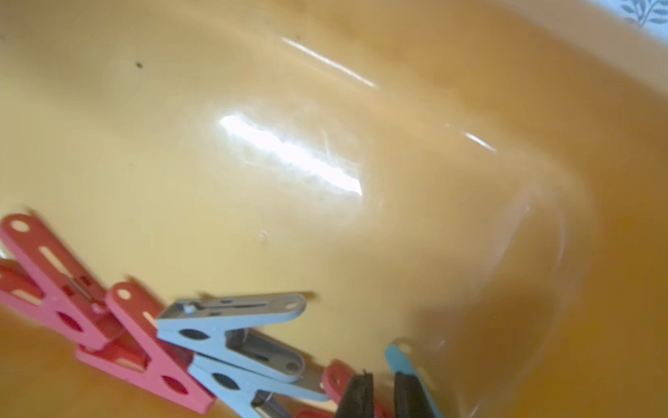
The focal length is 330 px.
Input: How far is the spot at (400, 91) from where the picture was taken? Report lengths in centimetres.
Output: ~9.2 centimetres
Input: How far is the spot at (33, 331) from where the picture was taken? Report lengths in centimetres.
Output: ~15.1 centimetres
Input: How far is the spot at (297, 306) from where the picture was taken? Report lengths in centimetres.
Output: ~12.5 centimetres
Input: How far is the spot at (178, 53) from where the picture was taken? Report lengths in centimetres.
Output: ~11.5 centimetres
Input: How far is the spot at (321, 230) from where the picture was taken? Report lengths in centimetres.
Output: ~12.4 centimetres
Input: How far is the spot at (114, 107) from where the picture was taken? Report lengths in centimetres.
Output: ~12.5 centimetres
